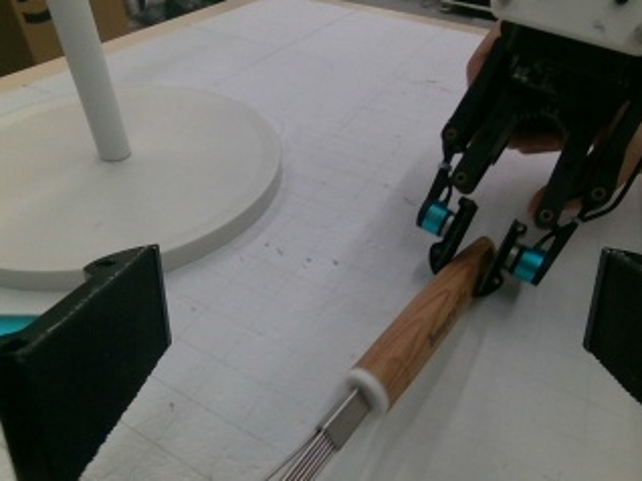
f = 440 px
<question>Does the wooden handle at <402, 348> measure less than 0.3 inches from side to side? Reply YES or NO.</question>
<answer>NO</answer>
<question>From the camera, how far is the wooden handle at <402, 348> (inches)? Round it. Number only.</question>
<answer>7</answer>
